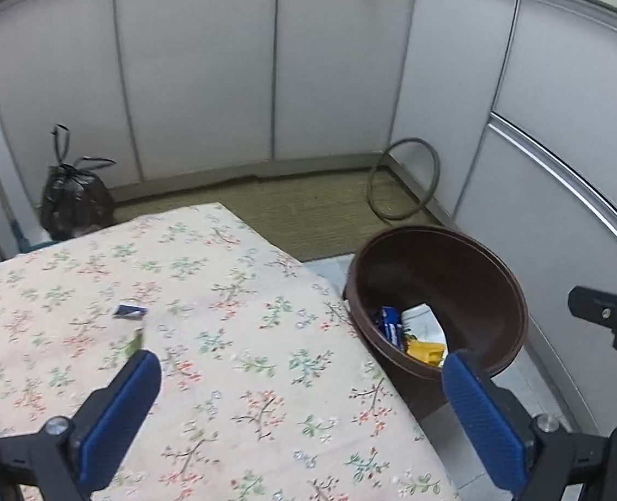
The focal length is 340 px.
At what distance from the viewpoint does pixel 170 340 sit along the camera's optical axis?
347 mm

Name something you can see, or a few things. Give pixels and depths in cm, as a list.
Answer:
- cabinet (194,69): 71.9 cm
- table (217,352): 34.4 cm

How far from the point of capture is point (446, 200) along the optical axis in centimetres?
85.3

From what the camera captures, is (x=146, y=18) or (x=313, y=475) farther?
(x=146, y=18)

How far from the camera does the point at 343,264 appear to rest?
31.83 inches

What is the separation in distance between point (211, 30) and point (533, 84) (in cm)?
72.5

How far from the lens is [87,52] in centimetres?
57.1

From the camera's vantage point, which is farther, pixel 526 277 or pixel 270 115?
pixel 270 115

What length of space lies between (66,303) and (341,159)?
2.961 feet

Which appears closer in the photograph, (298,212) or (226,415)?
(226,415)

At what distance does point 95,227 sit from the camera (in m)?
0.707

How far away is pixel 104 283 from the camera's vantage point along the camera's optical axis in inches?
15.49

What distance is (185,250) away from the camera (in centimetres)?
45.3

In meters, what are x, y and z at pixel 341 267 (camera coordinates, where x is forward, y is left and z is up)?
(0.798, -0.079, -0.041)

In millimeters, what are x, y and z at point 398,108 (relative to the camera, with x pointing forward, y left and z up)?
(971, -287, 451)

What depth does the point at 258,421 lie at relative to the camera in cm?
29.2

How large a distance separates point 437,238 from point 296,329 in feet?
0.870

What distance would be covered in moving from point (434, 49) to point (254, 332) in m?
0.830
